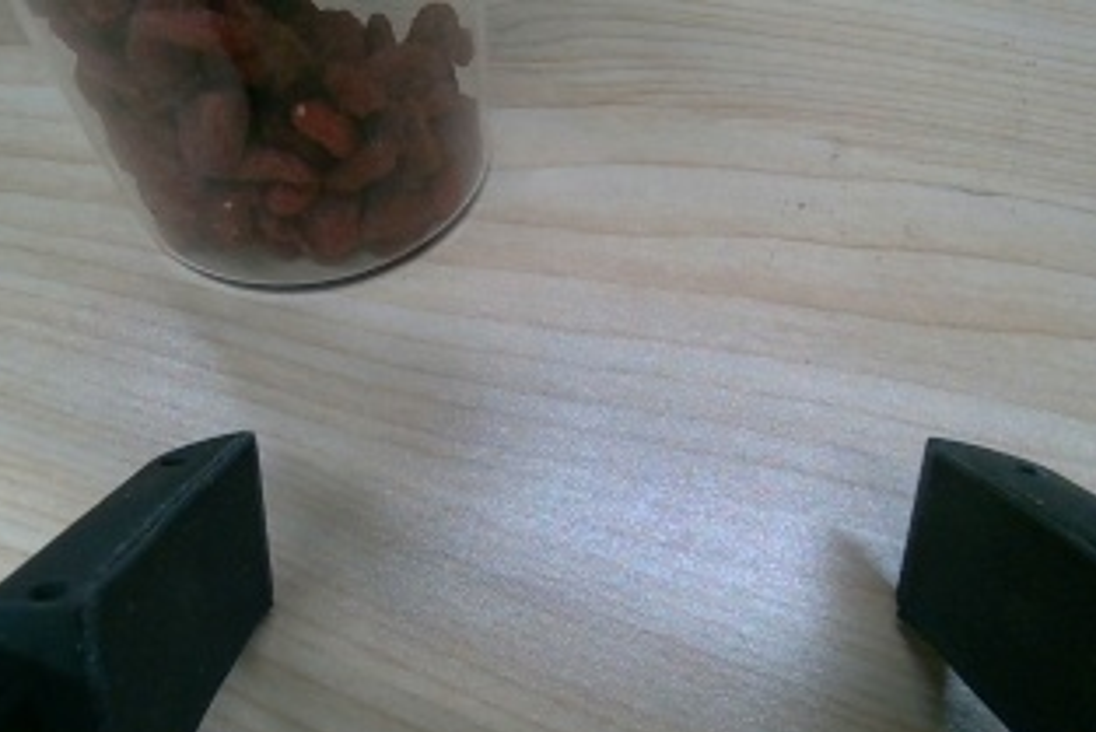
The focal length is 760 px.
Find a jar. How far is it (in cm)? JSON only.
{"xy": [278, 113], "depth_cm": 9.8}
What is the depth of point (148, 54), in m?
0.090
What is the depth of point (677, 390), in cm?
11.5
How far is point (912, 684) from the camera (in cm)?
9.4
